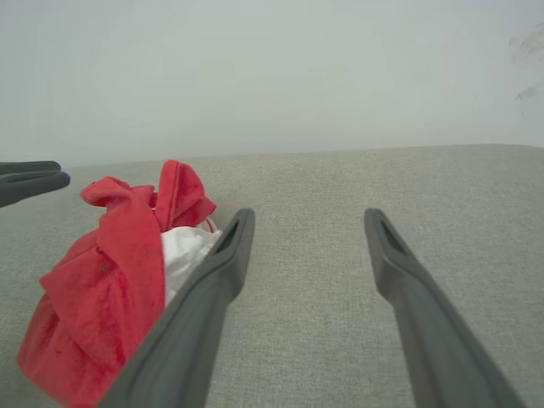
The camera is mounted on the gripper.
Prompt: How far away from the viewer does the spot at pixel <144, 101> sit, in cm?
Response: 63.2 cm, roughly.

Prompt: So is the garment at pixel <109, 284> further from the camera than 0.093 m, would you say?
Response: yes

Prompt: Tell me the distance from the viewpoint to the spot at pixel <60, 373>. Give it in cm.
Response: I'd say 17.6 cm.

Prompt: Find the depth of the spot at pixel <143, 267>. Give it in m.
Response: That's 0.188 m.

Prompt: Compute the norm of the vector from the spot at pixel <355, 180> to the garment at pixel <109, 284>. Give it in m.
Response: Around 0.276 m.

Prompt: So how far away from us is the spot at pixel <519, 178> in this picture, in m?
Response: 0.302 m.

